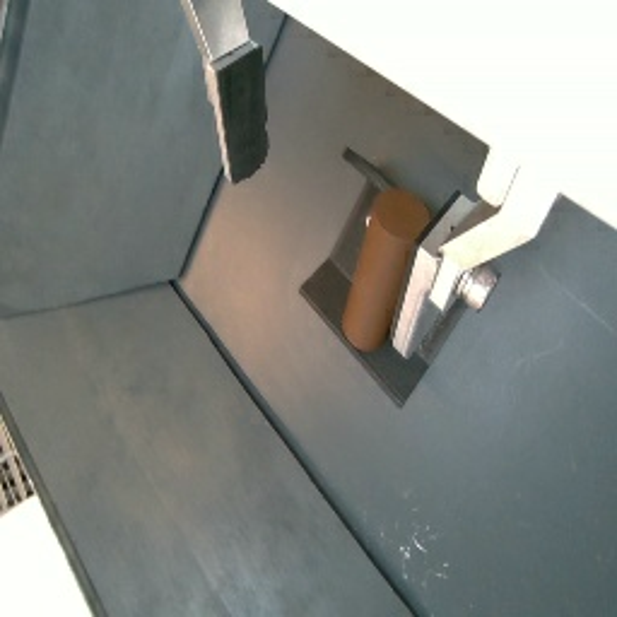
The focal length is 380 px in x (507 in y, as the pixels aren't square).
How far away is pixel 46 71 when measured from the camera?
359mm

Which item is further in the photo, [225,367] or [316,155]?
[225,367]

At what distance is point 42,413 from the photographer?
40.4 cm

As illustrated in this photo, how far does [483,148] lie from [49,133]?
0.414 metres

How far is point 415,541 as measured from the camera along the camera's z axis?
351 mm

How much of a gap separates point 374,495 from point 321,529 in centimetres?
5.8

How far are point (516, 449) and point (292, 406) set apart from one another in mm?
211

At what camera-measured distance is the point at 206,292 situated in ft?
1.486

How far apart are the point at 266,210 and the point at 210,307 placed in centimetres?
11.5

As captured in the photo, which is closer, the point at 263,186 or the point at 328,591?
the point at 328,591

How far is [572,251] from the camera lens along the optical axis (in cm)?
28.0

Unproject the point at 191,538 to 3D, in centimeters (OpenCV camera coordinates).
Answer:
(-10.7, 16.9, 36.5)

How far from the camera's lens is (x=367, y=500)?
0.372 m

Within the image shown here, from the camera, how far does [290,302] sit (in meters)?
0.398

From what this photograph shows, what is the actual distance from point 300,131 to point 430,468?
274mm

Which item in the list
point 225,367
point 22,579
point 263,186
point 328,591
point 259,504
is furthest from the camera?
point 22,579

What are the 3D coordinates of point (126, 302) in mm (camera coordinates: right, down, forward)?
(-215, -5, 459)

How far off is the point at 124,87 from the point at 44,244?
16.6 cm

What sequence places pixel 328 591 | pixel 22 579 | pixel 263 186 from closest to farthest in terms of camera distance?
pixel 328 591 < pixel 263 186 < pixel 22 579

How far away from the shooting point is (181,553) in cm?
36.0

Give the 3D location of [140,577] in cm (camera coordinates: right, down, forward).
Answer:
(-15.1, 19.0, 35.1)

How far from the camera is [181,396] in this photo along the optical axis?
0.418m
